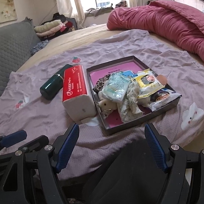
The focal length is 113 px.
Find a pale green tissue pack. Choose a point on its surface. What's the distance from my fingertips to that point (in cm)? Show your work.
Where the fingertips would meet: pixel (113, 125), depth ≈ 12.9 cm
Pale green tissue pack: pixel (114, 88), depth ≈ 27.1 cm
Forward = object depth - fingertip depth = 27.1 - 12.9 = 14.2 cm
Right of the fingertips ≈ 0.4 cm
Down from the fingertips ≈ -5.0 cm
Straight-line distance = √(forward² + right² + down²) = √(14.2² + 0.4² + (-5.0)²) = 15.1 cm
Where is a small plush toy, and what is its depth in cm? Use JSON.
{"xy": [106, 104], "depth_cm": 29.0}
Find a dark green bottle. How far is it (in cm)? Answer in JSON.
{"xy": [53, 84], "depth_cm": 41.2}
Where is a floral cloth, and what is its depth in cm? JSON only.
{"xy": [129, 104], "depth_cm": 25.6}
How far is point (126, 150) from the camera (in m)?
0.24
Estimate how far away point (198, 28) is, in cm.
38.2
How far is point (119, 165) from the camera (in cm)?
21.4
